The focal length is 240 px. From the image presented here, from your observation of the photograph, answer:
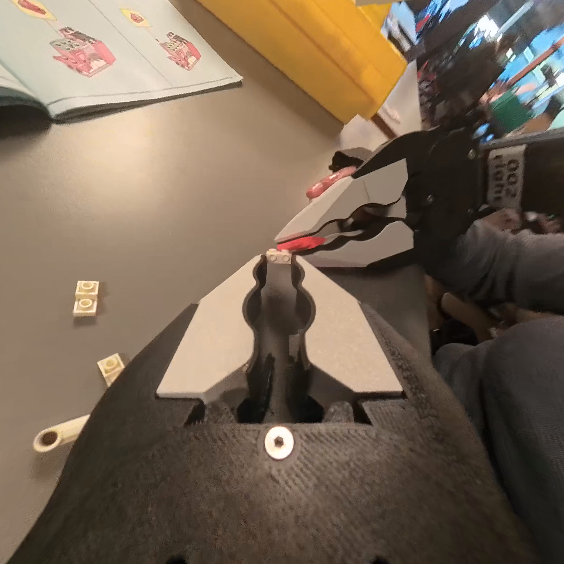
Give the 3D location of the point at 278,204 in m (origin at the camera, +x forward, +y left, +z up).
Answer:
(0.217, 0.004, 0.071)

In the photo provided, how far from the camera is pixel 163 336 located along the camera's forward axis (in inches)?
3.15

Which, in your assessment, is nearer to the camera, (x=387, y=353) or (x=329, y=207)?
(x=387, y=353)

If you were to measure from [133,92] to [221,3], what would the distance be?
8.23 inches

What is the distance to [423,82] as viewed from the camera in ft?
13.161

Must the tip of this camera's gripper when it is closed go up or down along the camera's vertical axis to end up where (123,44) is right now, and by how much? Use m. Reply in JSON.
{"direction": "up", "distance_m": 0.172}

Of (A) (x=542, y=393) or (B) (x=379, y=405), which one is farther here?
(A) (x=542, y=393)

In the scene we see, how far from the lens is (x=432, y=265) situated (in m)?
0.318

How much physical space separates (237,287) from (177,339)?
0.111ft

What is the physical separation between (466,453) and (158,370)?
0.080 metres

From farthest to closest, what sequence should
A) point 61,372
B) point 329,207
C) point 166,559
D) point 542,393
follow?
point 542,393, point 329,207, point 61,372, point 166,559

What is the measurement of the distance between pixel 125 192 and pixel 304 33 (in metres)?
0.304

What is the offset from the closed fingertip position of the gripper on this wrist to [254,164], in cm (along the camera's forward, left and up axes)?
(6.8, 2.6, 9.5)

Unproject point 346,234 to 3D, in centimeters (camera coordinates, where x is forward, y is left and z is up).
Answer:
(21.7, -5.9, 4.4)

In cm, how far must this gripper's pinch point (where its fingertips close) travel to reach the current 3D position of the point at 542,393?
27.8

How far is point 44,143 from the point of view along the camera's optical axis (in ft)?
0.424

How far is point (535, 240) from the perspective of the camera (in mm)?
299

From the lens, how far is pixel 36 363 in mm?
96

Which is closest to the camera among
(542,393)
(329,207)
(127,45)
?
(329,207)

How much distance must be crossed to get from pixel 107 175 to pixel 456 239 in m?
0.350

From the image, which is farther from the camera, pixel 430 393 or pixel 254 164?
pixel 254 164

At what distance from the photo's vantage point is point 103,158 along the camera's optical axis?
0.144 m

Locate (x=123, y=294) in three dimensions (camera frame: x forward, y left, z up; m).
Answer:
(0.122, 0.082, -0.006)

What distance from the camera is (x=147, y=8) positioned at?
0.720ft

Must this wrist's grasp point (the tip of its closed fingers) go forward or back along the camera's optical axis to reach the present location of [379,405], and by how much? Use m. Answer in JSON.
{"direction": "back", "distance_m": 0.091}

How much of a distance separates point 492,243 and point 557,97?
476.6 centimetres

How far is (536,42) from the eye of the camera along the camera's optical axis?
384.5 centimetres
